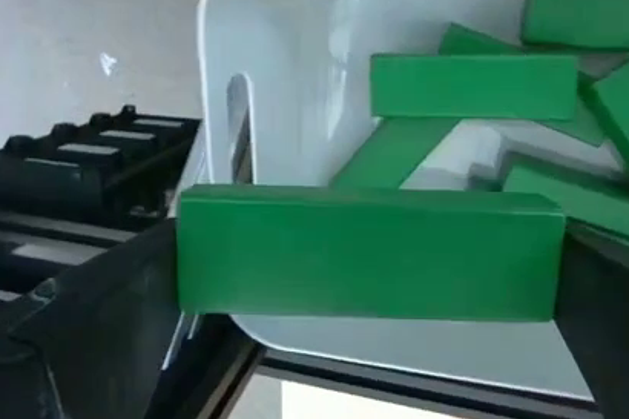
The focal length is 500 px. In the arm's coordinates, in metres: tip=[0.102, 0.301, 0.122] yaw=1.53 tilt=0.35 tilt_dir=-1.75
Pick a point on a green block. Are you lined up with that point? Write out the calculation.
Green block: at (368, 254)
Spot straight below the gripper: (373, 242)
Gap right in the picture ≈ 0.002 m
Gap up in the picture ≈ 0.004 m
Picture right, in the arm's axes = (cos(yaw), sin(yaw)) = (cos(1.53), sin(1.53)) = (0.041, 0.999)
Picture up, in the arm's axes = (-sin(yaw), cos(yaw)) = (-0.999, 0.041)
Move = gap right × picture right + gap up × picture up = 0.002 × (0.041, 0.999) + 0.004 × (-0.999, 0.041) = (-0.004, 0.002) m
Target = tip + move = (0.102, 0.301) + (-0.004, 0.002) = (0.098, 0.303) m
Distance to move = √((-0.004)² + 0.002²) = 0.004 m
Lined up (within 0.02 m)? 0.004 < 0.02, so yes
